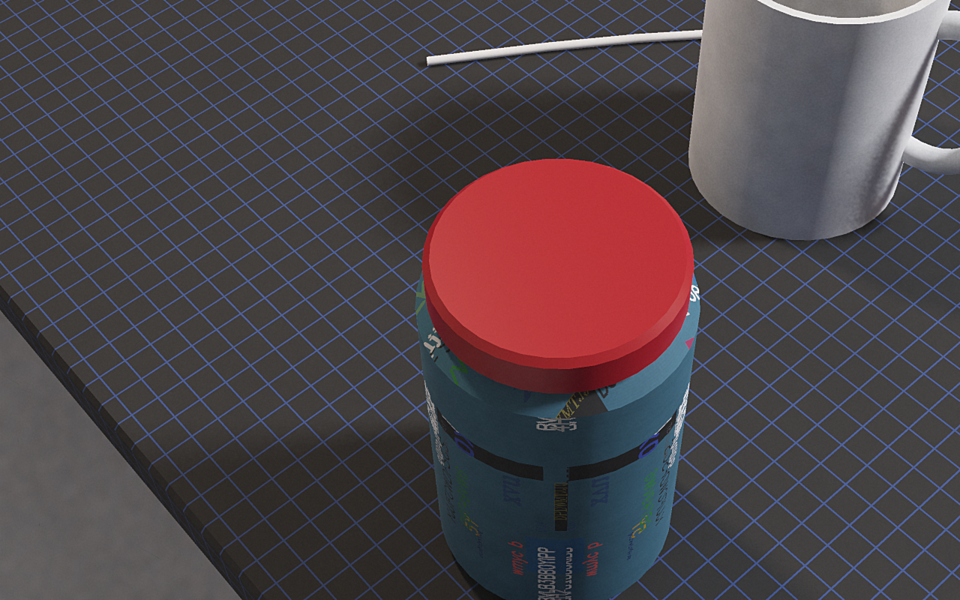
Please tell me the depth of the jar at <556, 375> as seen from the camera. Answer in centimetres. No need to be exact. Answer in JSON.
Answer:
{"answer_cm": 36}
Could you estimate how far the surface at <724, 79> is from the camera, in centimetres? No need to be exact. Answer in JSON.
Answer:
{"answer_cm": 52}
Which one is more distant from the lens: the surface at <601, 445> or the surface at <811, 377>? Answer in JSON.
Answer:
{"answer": "surface at <811, 377>"}
